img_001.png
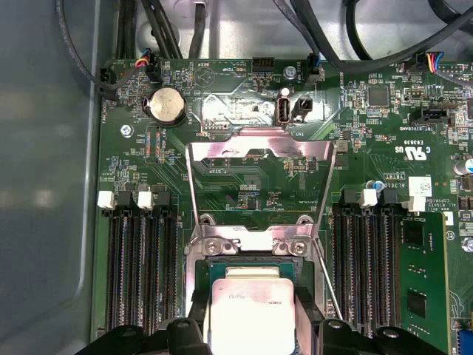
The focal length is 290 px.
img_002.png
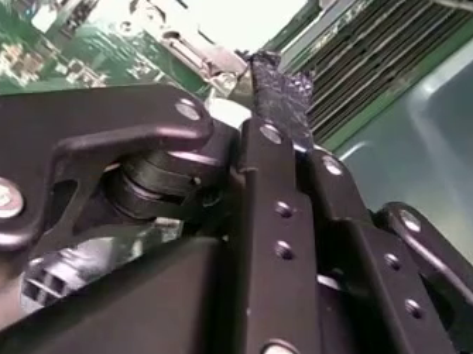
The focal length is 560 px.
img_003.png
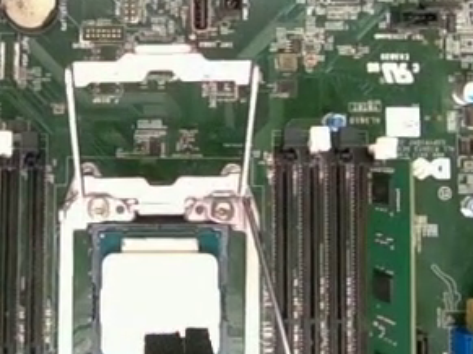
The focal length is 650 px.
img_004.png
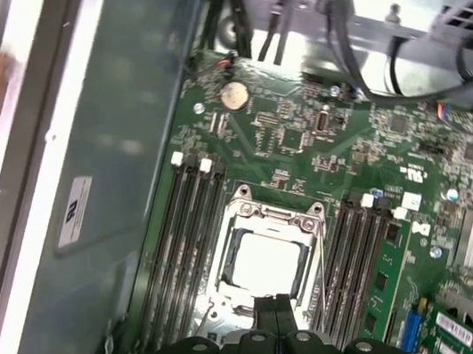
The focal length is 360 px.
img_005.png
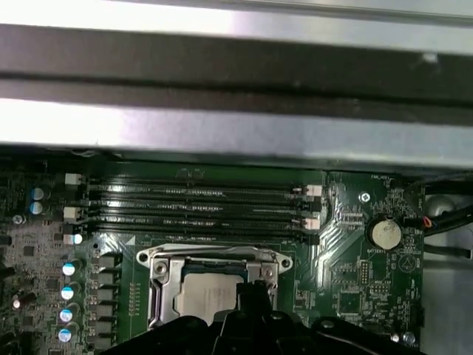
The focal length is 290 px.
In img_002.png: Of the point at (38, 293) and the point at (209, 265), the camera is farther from the point at (38, 293).
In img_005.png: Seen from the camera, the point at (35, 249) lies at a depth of 18.9 cm.
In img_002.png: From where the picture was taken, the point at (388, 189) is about 24.2 cm away.
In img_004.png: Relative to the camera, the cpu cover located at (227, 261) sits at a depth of 25.9 cm.
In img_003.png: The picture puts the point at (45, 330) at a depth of 24.2 cm.
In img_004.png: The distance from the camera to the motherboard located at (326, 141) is 25.7 cm.
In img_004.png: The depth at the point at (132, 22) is 16.3 cm.
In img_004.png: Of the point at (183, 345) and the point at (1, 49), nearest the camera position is the point at (183, 345).
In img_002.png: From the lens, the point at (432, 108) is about 25.4 cm away.
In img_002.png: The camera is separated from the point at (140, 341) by 6.8 cm.
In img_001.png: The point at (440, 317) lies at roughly 13.1 cm from the camera.
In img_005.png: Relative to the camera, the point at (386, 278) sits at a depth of 19.9 cm.
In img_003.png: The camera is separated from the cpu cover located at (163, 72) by 24.5 cm.
